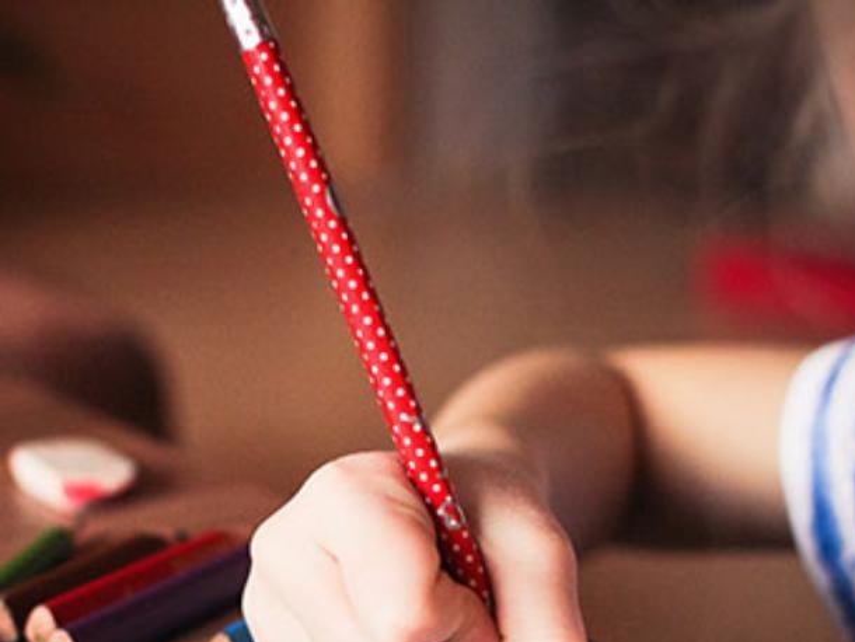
closest between the white eraser seen at (70, 471) and the purple crayon seen at (147, 617): The purple crayon
